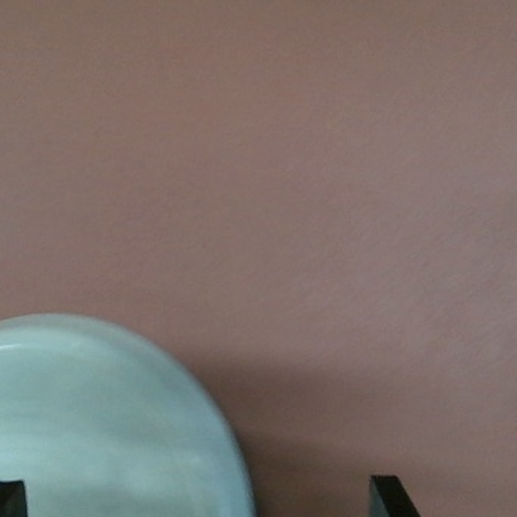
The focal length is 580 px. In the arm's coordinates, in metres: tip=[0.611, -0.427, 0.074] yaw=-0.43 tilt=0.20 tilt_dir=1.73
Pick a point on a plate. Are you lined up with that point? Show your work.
Plate: pixel (54, 472)
Where the gripper would land: (229, 441)
Gap right in the picture ~ -0.070 m
Gap up in the picture ~ -0.013 m
Picture right, in the arm's axes = (cos(yaw), sin(yaw)) = (cos(-0.43), sin(-0.43)) = (0.909, -0.417)
Picture up, in the arm's axes = (-sin(yaw), cos(yaw)) = (0.417, 0.909)
Move = gap right * picture right + gap up * picture up = -0.070 * (0.909, -0.417) + (-0.013) * (0.417, 0.909) = (-0.069, 0.017) m
New position = tip + move = (0.611, -0.427) + (-0.069, 0.017) = (0.542, -0.410) m
Distance to move = sqrt((-0.069)**2 + 0.017**2) = 0.071 m
Lined up (within 0.02 m)? 0.071 >= 0.02, so no
